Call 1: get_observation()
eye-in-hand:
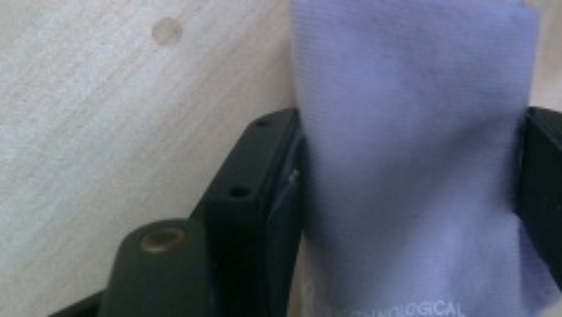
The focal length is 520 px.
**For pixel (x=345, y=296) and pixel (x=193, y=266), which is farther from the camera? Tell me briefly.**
Pixel (x=345, y=296), by depth.

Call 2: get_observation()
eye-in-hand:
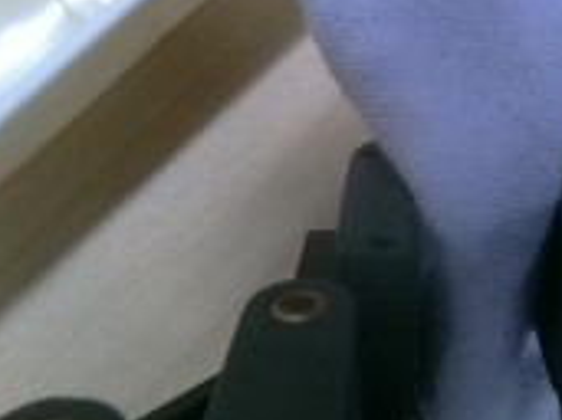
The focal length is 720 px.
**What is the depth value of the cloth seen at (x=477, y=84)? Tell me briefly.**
3.1in or so.

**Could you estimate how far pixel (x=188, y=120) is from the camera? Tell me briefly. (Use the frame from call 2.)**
7.3in or so.

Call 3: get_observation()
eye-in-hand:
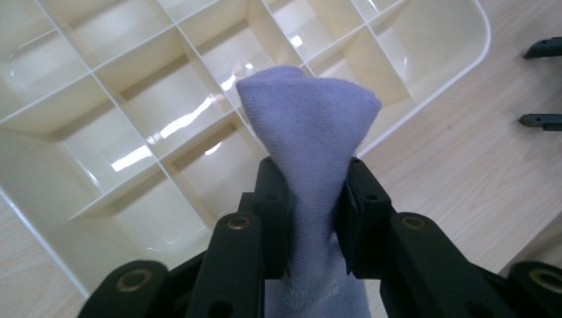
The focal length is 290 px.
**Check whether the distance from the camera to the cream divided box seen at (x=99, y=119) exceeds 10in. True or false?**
False.

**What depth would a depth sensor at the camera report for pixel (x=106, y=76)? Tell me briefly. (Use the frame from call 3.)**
Approximately 7.1in.

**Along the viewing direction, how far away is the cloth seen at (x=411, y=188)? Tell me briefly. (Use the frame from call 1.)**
Approximately 3.4in.

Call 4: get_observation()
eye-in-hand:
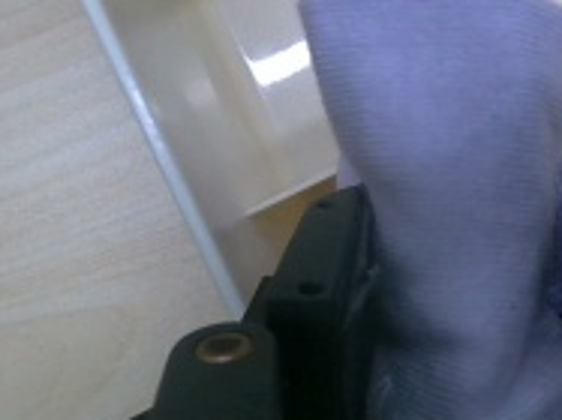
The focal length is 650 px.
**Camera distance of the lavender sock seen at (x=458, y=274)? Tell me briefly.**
Close to 3.4in.

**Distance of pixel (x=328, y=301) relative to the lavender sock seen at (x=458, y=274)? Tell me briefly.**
Close to 0.9in.

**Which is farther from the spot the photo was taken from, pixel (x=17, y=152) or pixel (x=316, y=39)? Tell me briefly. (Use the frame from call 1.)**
That's pixel (x=17, y=152).

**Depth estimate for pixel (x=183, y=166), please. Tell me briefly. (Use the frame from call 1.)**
Looks like 4.7in.

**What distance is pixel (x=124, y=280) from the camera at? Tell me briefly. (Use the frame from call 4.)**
It's roughly 7.4in from the lens.

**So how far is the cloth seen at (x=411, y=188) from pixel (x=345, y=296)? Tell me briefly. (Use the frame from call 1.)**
Estimated: 0.9in.

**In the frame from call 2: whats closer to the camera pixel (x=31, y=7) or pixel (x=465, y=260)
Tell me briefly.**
pixel (x=465, y=260)

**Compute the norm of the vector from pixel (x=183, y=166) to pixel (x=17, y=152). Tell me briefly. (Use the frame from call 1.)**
I'd say 1.3in.

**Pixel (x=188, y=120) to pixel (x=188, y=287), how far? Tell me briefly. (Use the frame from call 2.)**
They're about 1.7in apart.

